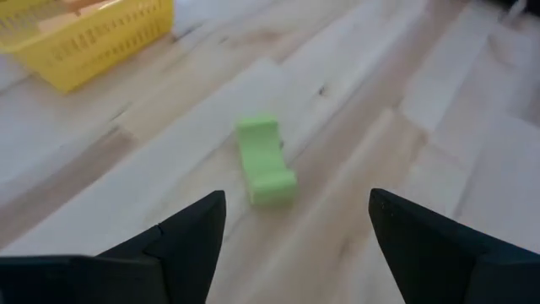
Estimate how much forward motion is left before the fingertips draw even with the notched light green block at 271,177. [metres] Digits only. 0.066
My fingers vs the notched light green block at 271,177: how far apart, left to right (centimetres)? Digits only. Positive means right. -1.1
